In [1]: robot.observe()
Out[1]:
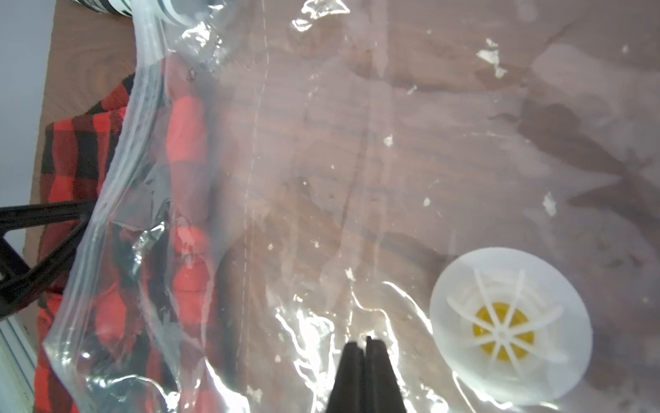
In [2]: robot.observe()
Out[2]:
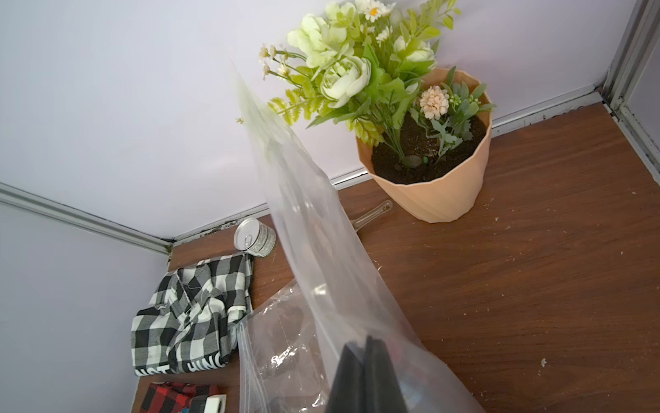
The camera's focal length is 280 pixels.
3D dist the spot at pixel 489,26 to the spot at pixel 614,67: 26.8 cm
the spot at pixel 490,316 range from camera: 41.7 cm
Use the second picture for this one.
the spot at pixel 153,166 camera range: 63.1 cm
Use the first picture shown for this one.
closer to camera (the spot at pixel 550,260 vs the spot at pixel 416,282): The spot at pixel 550,260
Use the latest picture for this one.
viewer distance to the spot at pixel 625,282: 35.9 cm
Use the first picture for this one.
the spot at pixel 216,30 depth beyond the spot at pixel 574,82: 9.6 cm
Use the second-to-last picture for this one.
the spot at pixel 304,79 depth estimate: 17.1 cm
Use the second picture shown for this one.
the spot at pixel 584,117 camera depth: 49.0 cm
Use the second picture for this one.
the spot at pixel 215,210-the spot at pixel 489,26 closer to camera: The spot at pixel 489,26
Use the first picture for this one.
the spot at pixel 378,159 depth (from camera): 14.3 cm
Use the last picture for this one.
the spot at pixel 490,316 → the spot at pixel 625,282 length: 18.4 cm
